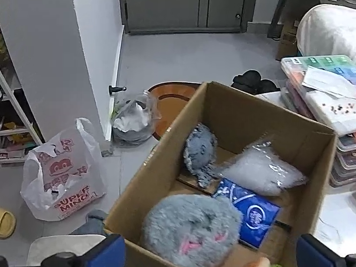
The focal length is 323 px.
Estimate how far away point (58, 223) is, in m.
1.067
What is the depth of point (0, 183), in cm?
113.8
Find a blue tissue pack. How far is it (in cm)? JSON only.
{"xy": [252, 213], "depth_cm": 33.4}
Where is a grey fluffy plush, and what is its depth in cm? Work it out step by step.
Pixel: (192, 230)
Edges: (148, 211), (235, 245)
Size in pixels = √((235 − 148)² + (245 − 211)²) = 93 px
True size ≈ 7.9 cm
Distance = focal length × true size ÷ size in pixels = 323 × 7.9 ÷ 93 = 27.4 cm
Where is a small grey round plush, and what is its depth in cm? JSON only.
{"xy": [200, 152], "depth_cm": 35.8}
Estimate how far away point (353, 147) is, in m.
0.370
